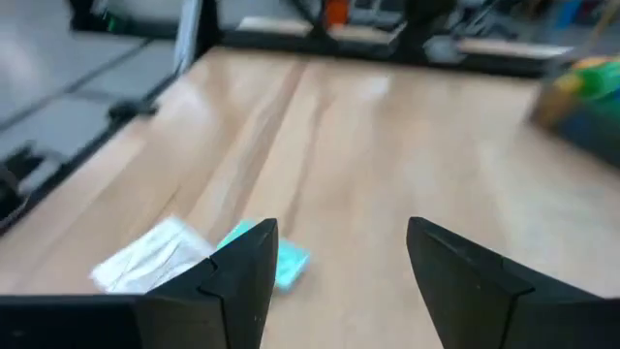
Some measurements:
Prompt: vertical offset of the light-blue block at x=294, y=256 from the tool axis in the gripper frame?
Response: down: 84 mm

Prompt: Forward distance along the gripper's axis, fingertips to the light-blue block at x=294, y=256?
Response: approximately 105 mm

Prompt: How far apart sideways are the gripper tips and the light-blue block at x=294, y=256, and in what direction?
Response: left: 24 mm

